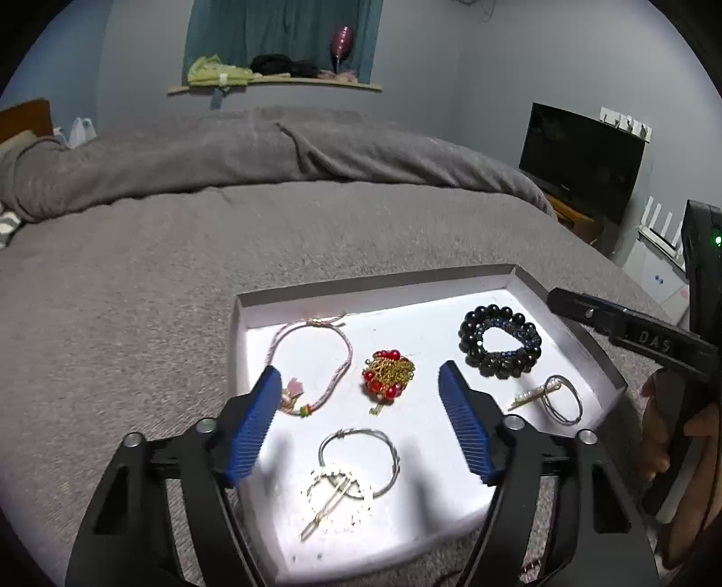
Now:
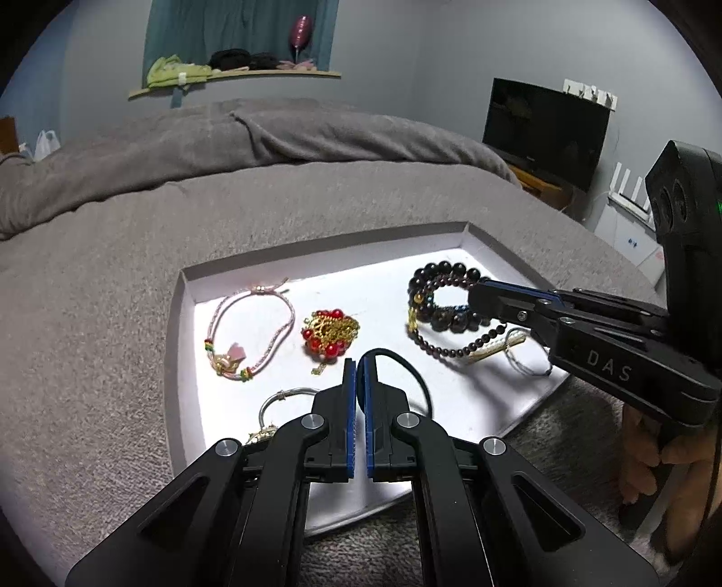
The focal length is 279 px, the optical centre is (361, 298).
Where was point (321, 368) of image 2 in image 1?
[378, 408]
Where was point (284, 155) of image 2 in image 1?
[330, 172]
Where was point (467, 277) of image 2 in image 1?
[513, 322]
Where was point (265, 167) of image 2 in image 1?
[310, 183]
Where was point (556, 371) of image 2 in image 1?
[584, 418]
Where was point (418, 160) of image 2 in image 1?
[461, 187]
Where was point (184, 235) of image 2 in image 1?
[230, 249]
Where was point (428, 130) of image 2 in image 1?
[471, 156]
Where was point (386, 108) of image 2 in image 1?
[425, 125]
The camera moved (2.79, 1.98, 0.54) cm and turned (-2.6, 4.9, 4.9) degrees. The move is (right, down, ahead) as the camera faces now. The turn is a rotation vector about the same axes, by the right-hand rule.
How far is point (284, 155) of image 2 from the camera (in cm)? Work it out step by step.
In image 1: (330, 172)
Lens distortion: too large to triangulate
Estimated depth ~ 51.6 cm
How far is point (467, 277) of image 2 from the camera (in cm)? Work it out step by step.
In image 1: (513, 322)
Lens distortion: too large to triangulate
Estimated depth ~ 25.1 cm
